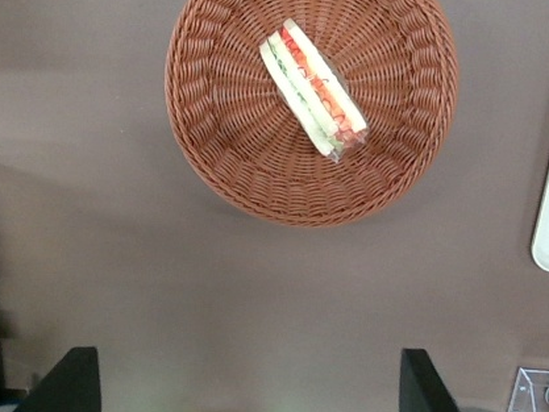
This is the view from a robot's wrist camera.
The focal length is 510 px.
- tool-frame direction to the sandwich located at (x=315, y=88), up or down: Up.
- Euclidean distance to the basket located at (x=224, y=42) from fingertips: 0.435 meters.
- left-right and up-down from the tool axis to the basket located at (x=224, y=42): Left 0.057 meters, up 0.146 meters.
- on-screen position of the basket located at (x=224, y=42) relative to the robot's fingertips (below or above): Above.
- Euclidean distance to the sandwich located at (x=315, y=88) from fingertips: 0.346 meters.
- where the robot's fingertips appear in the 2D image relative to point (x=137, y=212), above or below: Below.
